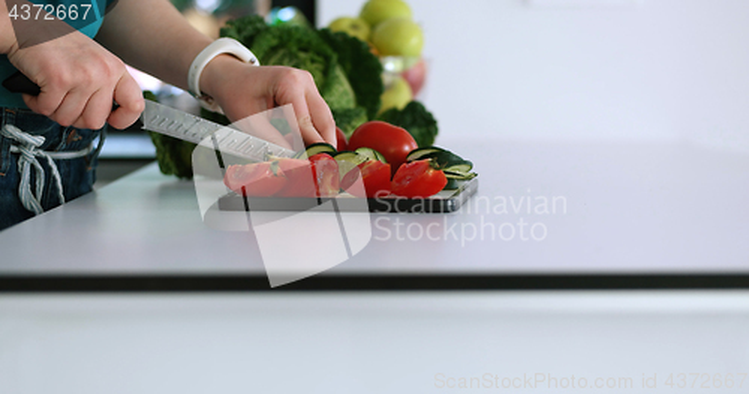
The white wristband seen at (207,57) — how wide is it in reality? ~0.071 metres.
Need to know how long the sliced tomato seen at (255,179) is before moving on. ~0.058 metres.
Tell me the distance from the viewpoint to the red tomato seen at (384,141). ~1.015 metres.
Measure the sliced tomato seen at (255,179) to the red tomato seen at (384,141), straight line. ~0.226 metres.
